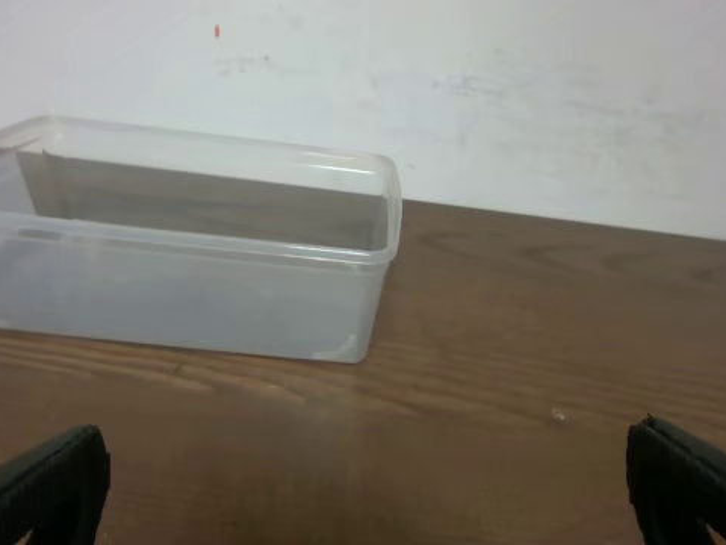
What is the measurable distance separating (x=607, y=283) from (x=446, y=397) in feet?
0.838

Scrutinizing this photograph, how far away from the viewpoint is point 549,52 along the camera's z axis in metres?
0.510

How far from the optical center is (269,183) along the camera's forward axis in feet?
1.516

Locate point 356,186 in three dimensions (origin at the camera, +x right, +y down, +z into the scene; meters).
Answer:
(-0.006, -0.077, 0.445)

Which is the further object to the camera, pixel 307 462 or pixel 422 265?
pixel 422 265

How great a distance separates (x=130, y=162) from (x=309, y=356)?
262 millimetres

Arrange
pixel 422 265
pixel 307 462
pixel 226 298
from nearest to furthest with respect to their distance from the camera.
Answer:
pixel 307 462
pixel 226 298
pixel 422 265

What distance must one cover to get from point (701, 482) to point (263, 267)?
10.08 inches

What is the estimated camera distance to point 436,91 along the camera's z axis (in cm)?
54.1

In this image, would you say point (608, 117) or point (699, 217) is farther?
point (699, 217)

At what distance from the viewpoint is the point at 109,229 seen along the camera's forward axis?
0.291m

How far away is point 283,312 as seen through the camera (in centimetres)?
32.3

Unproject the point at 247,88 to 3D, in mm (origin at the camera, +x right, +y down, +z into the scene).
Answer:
(-129, -206, 556)

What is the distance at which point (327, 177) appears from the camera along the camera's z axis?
449 mm

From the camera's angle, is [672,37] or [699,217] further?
[699,217]

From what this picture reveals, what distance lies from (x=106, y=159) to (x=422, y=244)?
314mm

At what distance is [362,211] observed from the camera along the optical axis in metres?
0.455

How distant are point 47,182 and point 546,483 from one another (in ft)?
1.576

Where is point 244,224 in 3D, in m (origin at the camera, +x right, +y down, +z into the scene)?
(-0.116, -0.047, 0.489)

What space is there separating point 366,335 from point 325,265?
0.224 feet

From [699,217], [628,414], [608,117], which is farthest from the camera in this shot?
[699,217]

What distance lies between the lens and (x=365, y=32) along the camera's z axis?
514mm

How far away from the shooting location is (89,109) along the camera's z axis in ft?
1.918
